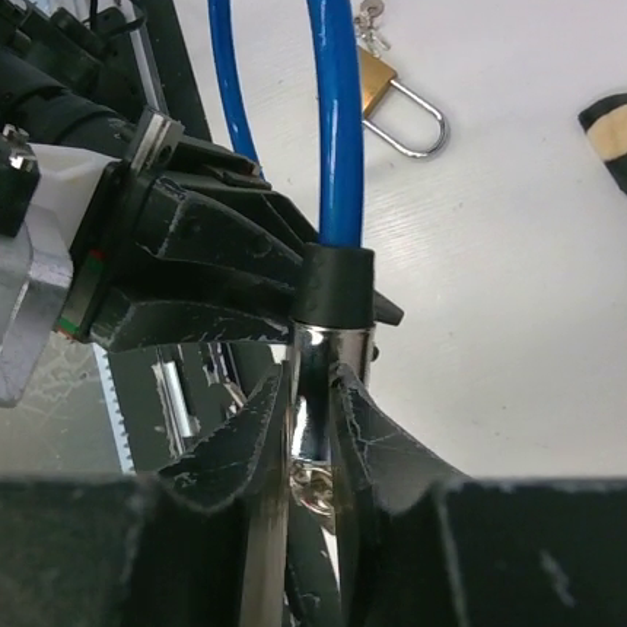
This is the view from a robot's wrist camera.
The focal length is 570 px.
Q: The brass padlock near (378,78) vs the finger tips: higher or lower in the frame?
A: higher
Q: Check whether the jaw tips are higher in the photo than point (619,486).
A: yes
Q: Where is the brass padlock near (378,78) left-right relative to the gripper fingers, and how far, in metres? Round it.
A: 0.05 m right
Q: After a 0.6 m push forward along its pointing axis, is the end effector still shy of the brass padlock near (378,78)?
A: no
